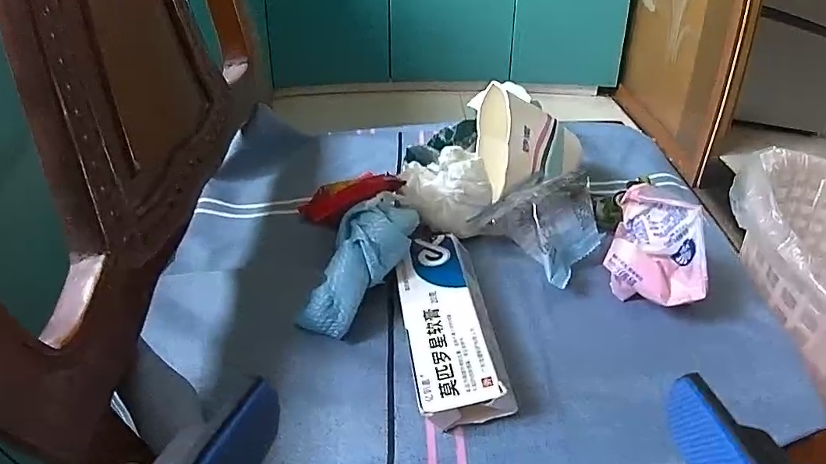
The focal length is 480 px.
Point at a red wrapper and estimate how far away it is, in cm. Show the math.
Location: (343, 200)
Endpoints: (305, 219), (386, 173)
Size in pixels = sqrt((386 - 305)^2 + (219 - 173)^2) = 93 px
Actual size ≈ 6.6 cm
Distance = focal length * actual size / size in pixels = 480 * 6.6 / 93 = 34.1 cm
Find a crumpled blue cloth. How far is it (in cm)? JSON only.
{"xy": [355, 270], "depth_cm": 26.7}
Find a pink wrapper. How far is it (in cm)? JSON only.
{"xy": [659, 243], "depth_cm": 27.4}
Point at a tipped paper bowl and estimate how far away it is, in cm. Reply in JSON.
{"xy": [522, 142], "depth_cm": 35.0}
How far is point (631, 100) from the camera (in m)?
1.611
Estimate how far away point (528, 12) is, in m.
1.484
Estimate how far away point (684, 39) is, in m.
1.225
